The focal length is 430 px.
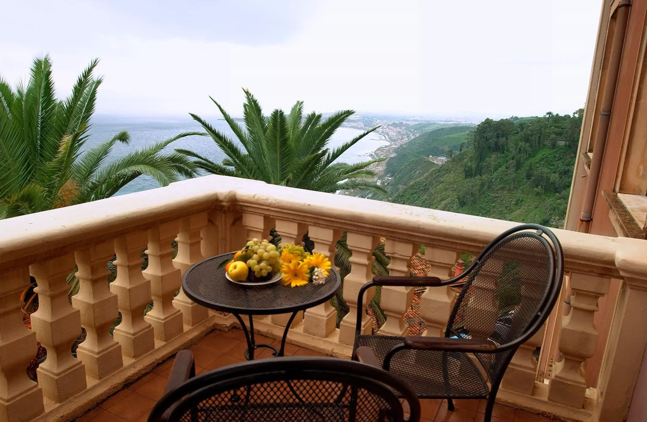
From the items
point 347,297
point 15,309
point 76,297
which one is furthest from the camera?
point 347,297

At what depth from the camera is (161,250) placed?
2.24 m

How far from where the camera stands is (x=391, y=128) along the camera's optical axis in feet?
53.7

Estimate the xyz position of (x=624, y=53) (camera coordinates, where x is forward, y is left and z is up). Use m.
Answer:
(5.74, -4.00, 2.10)

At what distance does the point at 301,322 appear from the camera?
2582 mm

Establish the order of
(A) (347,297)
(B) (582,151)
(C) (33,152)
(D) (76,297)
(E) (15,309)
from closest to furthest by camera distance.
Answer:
(E) (15,309) < (D) (76,297) < (A) (347,297) < (C) (33,152) < (B) (582,151)

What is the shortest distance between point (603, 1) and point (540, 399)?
10093mm

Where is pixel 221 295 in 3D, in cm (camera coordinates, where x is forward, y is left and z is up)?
(168, 40, -33)

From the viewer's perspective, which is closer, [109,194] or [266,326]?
[266,326]

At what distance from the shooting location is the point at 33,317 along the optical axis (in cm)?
178

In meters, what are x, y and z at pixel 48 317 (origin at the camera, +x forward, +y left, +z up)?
(1.74, 1.11, -0.43)

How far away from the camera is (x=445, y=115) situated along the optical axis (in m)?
24.1

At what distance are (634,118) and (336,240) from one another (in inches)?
140

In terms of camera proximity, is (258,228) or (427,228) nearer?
(427,228)

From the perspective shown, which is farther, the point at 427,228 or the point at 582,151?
the point at 582,151

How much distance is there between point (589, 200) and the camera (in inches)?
256

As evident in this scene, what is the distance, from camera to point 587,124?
905cm

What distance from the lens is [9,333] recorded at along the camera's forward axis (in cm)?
159

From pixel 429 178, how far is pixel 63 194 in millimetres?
12420

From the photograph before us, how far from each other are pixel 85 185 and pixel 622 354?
7964mm

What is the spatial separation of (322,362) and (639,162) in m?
4.57

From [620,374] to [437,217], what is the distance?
963 millimetres

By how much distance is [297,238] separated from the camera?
237cm
